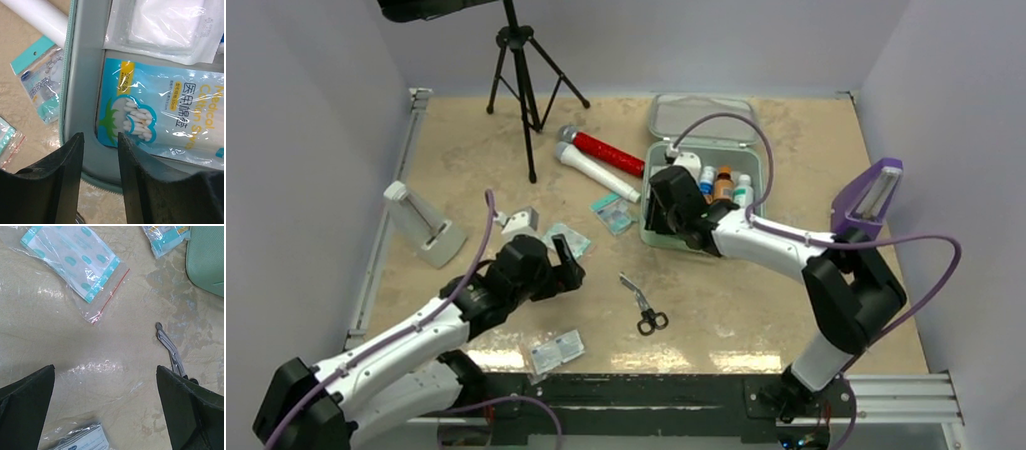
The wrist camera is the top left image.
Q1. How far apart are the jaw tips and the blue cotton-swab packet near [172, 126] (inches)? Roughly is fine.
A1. The fingertips are 3 inches from the blue cotton-swab packet near [172, 126].

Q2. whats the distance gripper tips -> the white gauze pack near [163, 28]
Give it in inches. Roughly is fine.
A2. It's 5 inches.

